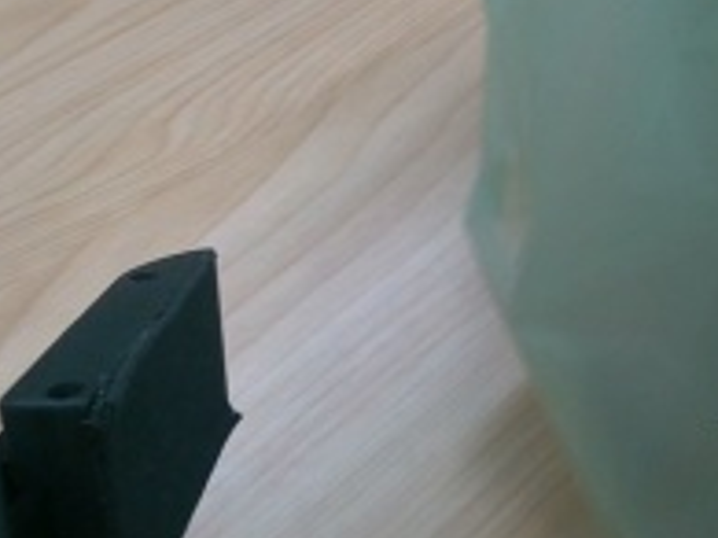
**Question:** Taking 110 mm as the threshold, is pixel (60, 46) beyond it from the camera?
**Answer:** yes

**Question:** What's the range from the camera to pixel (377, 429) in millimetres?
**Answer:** ~167 mm

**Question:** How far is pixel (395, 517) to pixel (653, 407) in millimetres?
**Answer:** ~54 mm

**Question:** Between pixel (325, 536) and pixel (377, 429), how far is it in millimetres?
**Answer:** ~25 mm

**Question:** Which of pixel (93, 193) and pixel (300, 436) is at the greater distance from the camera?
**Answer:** pixel (93, 193)

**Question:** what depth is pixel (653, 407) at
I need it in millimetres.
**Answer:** ~150 mm

